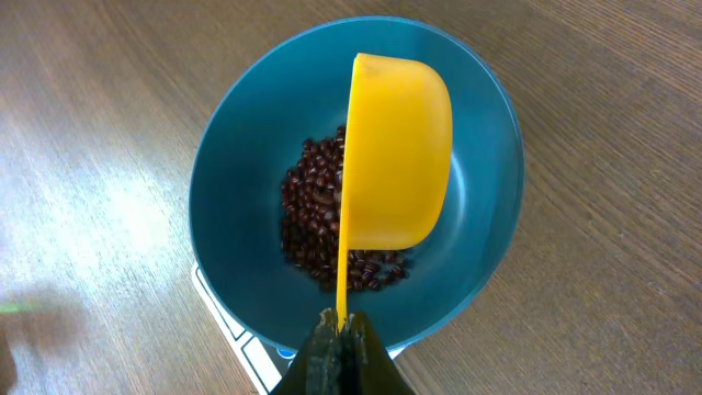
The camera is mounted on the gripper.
The surface at (x=106, y=195) farther than the surface at (x=460, y=61) by? (in inches)
Answer: Compared with the surface at (x=460, y=61), the surface at (x=106, y=195) is farther from the lens by 7.5 inches.
Find the real distance, not the image one, between the surface at (x=478, y=180) and the surface at (x=106, y=120). (in inches)
Answer: From the surface at (x=478, y=180) to the surface at (x=106, y=120) it is 15.7 inches.
What's the 3D distance the surface at (x=540, y=205) to the surface at (x=106, y=195)? (in inches)
Answer: The surface at (x=106, y=195) lies at a distance from the surface at (x=540, y=205) of about 15.6 inches.
How far away from the viewer does the surface at (x=478, y=180) sit? (in inches)
Answer: From where the picture was taken, the surface at (x=478, y=180) is about 7.5 inches away.
Depth of the surface at (x=540, y=205) from the viewer? (in inches)
Answer: From where the picture was taken, the surface at (x=540, y=205) is about 9.3 inches away.
